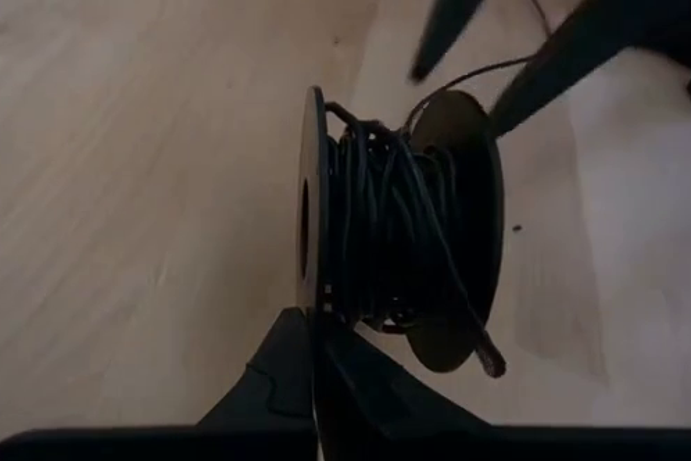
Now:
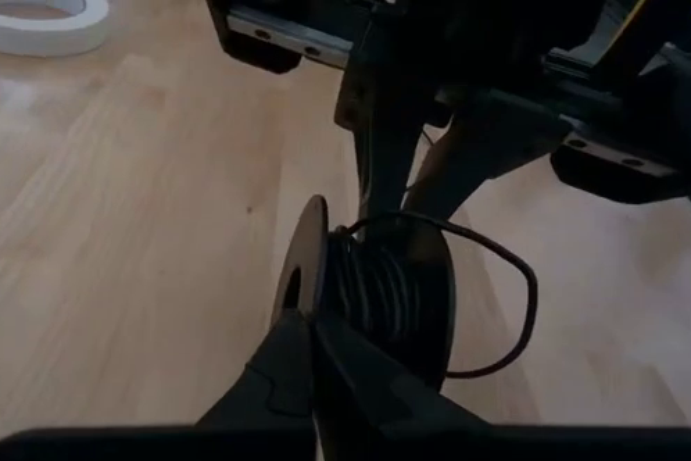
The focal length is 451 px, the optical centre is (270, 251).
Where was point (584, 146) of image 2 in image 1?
moved
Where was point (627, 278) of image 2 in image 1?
out of view
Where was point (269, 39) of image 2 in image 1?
moved
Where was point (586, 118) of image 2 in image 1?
moved
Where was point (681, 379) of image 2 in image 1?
out of view
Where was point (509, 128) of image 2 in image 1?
moved
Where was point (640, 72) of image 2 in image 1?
moved
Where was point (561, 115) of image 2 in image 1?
moved
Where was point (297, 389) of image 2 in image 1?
on the gripper
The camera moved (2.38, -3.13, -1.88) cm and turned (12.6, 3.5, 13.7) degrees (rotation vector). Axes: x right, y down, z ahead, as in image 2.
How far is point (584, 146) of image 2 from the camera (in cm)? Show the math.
In image 1: it moved, so can't triangulate
Depth by eye ~ 15.3 cm
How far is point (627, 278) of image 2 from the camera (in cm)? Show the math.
In image 1: out of view, so can't triangulate
Depth by eye ~ 30.5 cm
